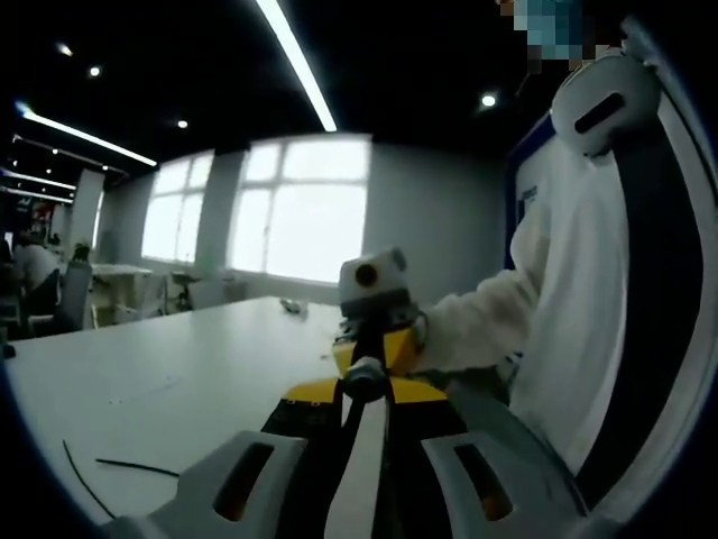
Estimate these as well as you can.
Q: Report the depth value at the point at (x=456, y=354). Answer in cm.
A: 33.2 centimeters
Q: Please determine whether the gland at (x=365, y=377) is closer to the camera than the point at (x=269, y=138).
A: yes
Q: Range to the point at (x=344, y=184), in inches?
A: 99.6 inches
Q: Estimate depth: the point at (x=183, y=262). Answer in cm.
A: 271.4 centimeters
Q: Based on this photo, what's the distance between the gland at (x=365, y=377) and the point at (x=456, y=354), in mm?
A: 280 millimeters
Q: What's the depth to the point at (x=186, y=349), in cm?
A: 68.3 centimeters
